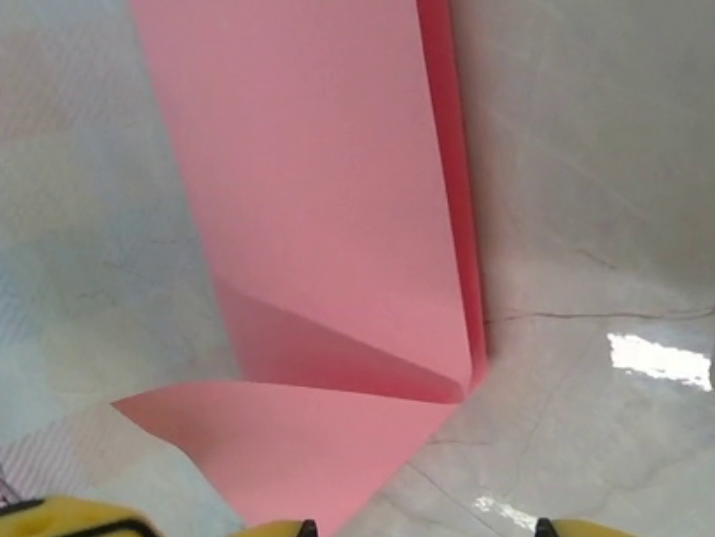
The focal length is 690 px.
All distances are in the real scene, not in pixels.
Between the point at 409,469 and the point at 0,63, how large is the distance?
0.210 m

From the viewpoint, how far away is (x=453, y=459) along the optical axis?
146mm

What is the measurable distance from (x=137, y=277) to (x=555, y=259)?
0.167 m

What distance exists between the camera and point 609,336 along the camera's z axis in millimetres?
105

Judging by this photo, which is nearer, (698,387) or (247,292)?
(698,387)

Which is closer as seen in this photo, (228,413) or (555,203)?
(555,203)

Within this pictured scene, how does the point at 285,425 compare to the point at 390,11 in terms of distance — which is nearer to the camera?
the point at 390,11

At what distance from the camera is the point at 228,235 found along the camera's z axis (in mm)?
174

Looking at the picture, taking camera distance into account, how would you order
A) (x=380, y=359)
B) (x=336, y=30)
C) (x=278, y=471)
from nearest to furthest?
(x=336, y=30) < (x=380, y=359) < (x=278, y=471)

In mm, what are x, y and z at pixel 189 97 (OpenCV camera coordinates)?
(-39, -40, 166)

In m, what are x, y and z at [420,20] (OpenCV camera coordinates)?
(0.010, -0.039, 0.109)

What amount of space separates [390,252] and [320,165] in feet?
0.075

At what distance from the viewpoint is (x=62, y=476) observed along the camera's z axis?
0.442m

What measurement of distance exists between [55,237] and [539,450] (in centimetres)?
22.6

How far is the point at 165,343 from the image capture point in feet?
0.789

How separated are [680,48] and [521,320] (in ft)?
0.170

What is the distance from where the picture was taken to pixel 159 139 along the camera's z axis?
0.629ft

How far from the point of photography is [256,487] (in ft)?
0.557

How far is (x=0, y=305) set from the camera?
1.297 ft

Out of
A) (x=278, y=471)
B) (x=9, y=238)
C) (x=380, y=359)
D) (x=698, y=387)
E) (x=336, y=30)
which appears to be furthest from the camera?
(x=9, y=238)

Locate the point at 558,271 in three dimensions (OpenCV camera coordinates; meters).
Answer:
(0.032, 0.001, 0.109)

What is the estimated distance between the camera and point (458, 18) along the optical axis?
10.7cm

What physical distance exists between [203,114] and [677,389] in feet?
0.387
